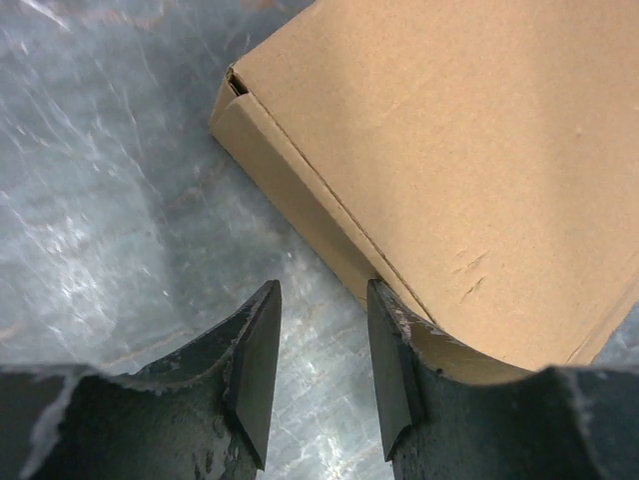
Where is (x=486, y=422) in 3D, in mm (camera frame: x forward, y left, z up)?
(46, -19, -22)

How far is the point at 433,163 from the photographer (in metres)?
0.149

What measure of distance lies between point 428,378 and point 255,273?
0.128m

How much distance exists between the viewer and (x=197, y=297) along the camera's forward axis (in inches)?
6.83

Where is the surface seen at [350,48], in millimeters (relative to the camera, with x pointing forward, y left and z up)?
(135, -9, 66)

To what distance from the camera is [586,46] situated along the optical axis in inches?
6.66

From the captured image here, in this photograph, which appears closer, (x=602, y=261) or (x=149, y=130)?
(x=149, y=130)

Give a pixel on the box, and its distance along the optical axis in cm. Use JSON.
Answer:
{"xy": [469, 150], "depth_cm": 15.4}

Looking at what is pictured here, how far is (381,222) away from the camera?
0.143 m

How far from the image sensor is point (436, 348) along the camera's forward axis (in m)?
0.084

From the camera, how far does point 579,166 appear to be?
0.174 m

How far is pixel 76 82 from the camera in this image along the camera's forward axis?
0.484 ft

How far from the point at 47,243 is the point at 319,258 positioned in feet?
0.375

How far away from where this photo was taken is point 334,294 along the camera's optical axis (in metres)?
0.201

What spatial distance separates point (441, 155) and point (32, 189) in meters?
0.156

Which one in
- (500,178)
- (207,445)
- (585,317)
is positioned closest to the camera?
(207,445)

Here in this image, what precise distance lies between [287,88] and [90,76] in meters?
0.082

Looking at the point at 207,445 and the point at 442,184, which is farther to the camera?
the point at 442,184
